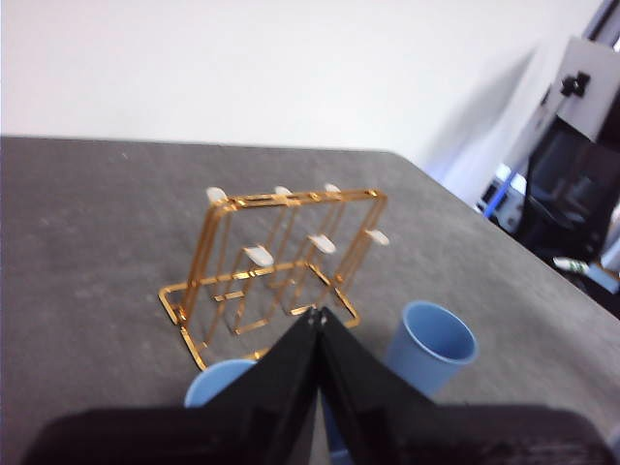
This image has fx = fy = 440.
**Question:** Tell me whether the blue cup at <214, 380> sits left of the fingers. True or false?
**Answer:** True

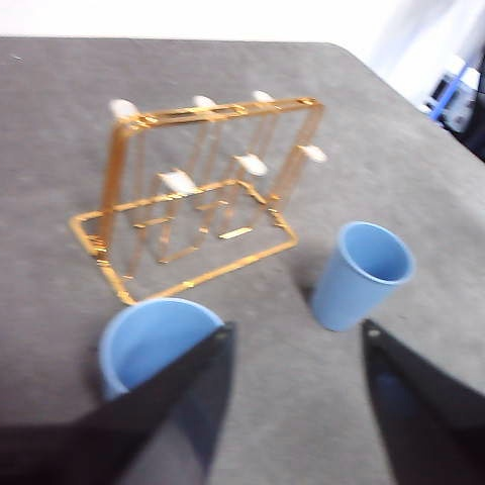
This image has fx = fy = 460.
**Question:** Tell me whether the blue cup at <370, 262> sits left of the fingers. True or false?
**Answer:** False

